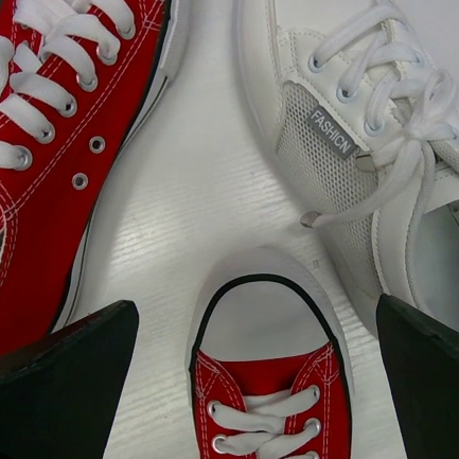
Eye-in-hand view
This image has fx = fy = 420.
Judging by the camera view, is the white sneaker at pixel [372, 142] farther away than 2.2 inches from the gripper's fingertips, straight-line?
Yes
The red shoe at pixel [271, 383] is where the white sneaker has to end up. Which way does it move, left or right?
Left
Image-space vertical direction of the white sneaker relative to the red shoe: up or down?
Up
